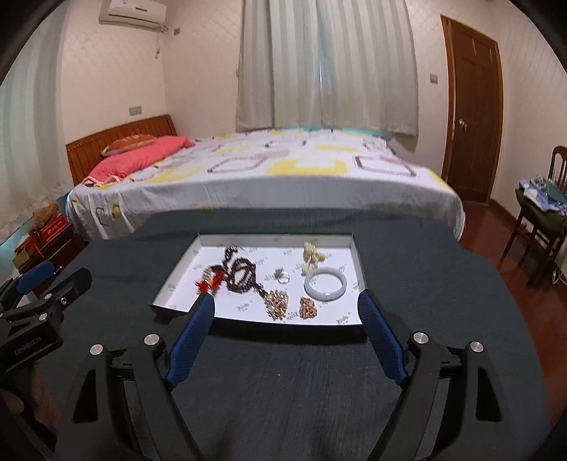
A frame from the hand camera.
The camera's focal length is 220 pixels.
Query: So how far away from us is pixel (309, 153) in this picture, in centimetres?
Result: 89.1 centimetres.
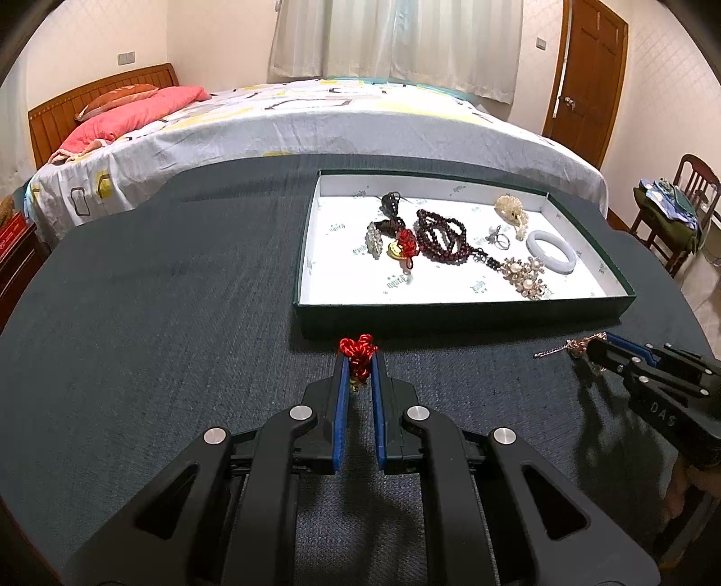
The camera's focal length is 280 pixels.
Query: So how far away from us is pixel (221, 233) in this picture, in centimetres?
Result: 26.6 centimetres.
